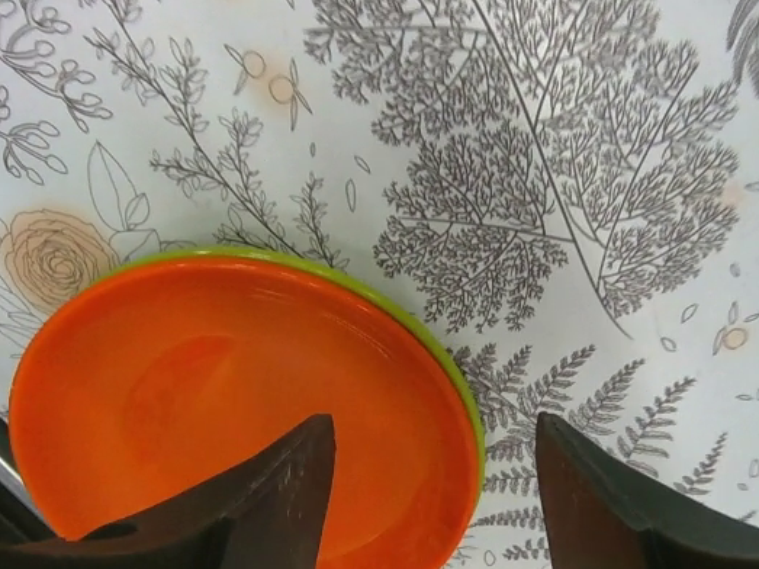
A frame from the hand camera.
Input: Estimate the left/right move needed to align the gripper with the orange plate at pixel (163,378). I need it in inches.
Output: 3.4 to the left
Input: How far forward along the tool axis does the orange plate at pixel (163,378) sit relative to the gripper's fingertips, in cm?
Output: 2.9
